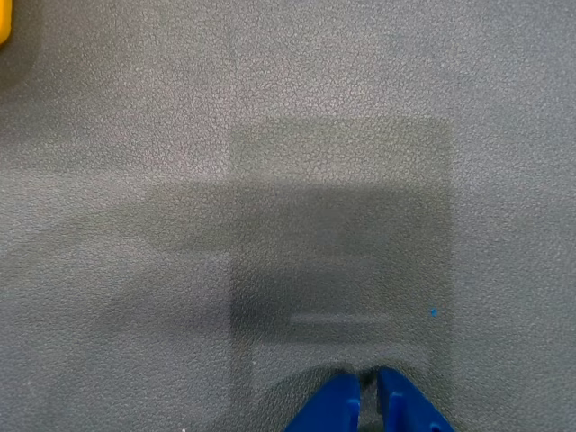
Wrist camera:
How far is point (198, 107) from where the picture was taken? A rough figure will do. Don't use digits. eleven centimetres
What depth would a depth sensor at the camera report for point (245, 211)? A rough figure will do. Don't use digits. ten centimetres
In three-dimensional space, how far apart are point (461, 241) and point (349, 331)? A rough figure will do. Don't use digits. five centimetres
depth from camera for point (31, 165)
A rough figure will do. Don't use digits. eleven centimetres
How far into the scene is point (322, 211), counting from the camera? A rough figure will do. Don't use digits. ten centimetres
